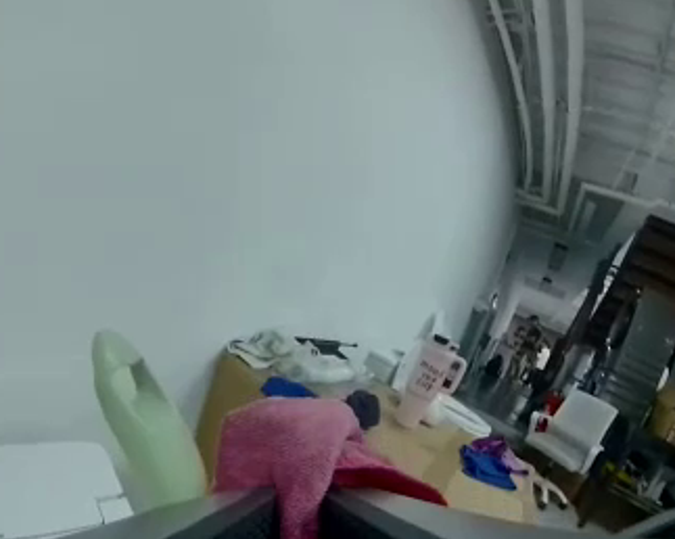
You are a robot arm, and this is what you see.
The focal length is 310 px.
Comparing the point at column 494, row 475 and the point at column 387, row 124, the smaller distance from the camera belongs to the point at column 494, row 475.
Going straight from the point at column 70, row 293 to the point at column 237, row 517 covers 57.4 cm.
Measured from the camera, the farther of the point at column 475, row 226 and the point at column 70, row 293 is the point at column 475, row 226.
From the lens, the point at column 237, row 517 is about 6.6 cm away.
